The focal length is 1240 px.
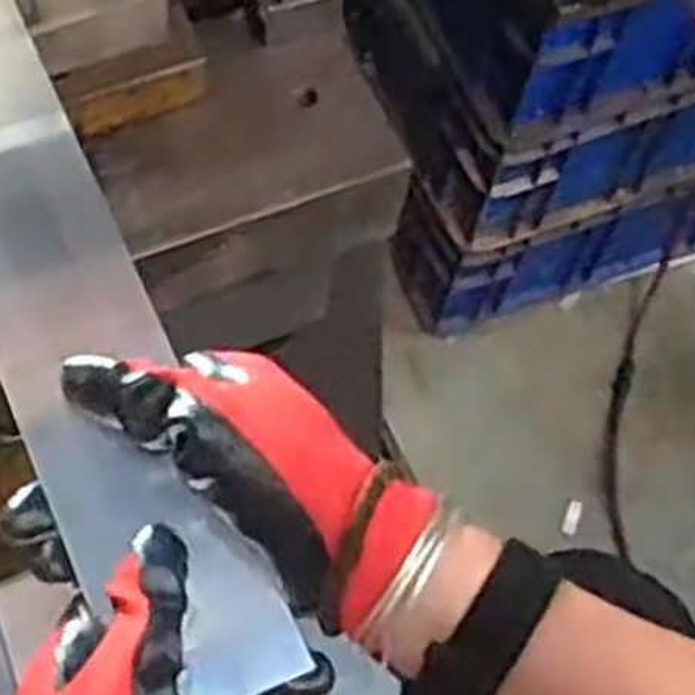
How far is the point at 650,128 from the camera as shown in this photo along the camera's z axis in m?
1.107

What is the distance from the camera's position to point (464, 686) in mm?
400

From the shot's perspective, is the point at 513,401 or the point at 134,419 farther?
the point at 513,401

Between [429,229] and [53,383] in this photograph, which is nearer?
[53,383]

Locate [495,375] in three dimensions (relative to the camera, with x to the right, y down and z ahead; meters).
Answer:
(0.153, 0.029, 1.296)

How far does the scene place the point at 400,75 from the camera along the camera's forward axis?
3.723ft

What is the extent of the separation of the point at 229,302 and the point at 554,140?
489 millimetres

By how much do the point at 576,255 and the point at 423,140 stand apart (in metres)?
0.223

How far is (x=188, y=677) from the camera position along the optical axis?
0.406 meters

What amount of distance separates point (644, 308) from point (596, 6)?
0.564 meters

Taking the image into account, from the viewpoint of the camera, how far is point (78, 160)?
1.596 feet

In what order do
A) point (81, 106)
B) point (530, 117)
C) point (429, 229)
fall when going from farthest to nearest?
point (429, 229) > point (530, 117) > point (81, 106)

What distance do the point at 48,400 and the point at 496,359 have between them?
2.978 feet

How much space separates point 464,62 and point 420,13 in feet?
0.218

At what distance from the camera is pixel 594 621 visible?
1.285 ft

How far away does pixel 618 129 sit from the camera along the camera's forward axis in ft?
3.545

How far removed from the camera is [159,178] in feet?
1.879

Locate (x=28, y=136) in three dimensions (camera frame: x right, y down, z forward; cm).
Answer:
(-12.6, -8.3, 48.8)

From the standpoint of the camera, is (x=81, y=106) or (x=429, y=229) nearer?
(x=81, y=106)

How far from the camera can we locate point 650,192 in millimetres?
1223

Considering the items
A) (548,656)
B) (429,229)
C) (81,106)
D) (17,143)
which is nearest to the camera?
(548,656)

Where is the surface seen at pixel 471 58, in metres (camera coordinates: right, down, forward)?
(0.101, -0.237, 1.028)

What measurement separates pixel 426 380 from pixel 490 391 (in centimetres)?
6.7
